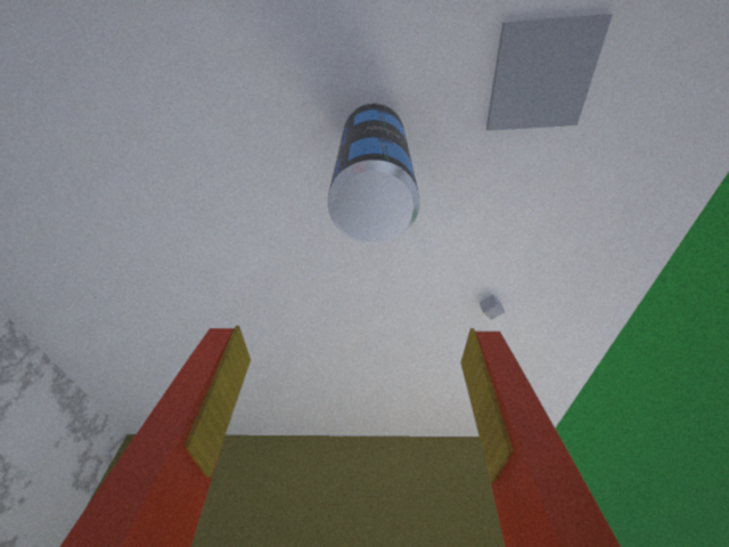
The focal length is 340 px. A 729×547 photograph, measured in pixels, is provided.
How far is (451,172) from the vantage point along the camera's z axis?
1.028 ft

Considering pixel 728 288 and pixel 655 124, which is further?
pixel 728 288

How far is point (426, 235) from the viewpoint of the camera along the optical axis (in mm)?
357

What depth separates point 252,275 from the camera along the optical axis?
1.306ft

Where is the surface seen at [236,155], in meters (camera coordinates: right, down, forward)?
(-0.118, -0.108, 0.308)

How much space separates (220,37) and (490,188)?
25.8cm

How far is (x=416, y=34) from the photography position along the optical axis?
0.247 meters

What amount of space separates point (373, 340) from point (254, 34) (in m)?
0.361

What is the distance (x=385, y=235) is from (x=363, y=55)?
15.5 cm

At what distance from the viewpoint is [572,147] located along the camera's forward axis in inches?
11.67

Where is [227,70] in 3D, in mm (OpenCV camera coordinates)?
(-108, -161, 265)

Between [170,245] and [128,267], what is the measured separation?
0.228ft

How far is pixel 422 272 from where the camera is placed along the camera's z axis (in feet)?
1.280

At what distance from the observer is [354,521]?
1.785 ft

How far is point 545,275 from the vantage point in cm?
38.8

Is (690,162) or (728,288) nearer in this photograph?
(690,162)

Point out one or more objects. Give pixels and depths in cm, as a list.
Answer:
- tile (545,71): 25.6 cm
- can (374,178): 17.8 cm
- block (491,307): 39.8 cm

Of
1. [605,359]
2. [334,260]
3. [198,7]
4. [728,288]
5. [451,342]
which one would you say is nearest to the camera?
[198,7]
